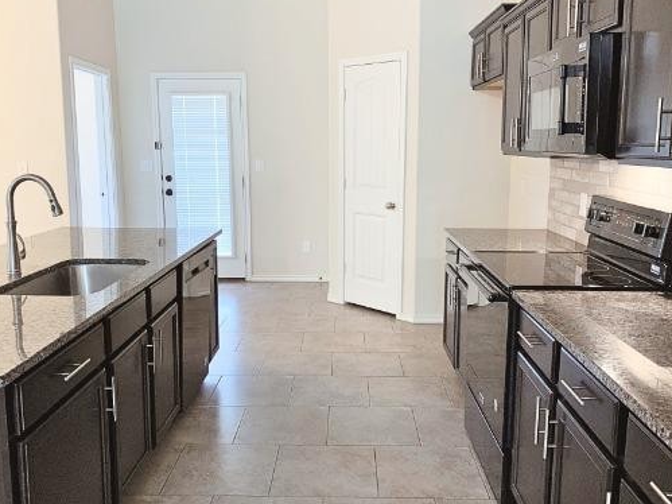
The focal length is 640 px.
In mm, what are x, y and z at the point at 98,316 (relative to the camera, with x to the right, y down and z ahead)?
(-757, 204, 2042)

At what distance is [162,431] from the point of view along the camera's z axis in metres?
2.83

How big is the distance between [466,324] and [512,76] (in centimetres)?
140

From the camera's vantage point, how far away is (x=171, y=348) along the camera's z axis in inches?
118

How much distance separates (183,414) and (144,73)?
403cm

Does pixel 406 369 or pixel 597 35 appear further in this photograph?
pixel 406 369

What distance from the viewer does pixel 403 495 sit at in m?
2.64

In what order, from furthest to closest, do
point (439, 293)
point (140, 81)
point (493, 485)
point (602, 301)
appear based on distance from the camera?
point (140, 81) > point (439, 293) > point (493, 485) > point (602, 301)

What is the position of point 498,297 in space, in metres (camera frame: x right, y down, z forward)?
(0.63, 0.17, 2.48)

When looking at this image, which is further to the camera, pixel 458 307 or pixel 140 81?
pixel 140 81

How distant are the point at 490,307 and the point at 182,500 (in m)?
1.46

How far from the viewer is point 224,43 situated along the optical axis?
6.21 m

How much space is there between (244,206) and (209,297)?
9.39 ft

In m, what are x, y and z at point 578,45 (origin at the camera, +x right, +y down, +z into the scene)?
(0.89, -0.76, 2.35)

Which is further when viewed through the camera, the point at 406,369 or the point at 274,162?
the point at 274,162

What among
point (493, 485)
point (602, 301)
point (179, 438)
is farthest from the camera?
point (179, 438)

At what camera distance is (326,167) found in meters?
6.39

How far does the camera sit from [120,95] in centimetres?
627

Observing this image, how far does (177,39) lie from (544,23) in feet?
13.9

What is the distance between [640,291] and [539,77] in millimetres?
1104

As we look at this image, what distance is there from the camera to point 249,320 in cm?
519

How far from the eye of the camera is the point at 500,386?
2.48 metres

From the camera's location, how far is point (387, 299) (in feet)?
17.2
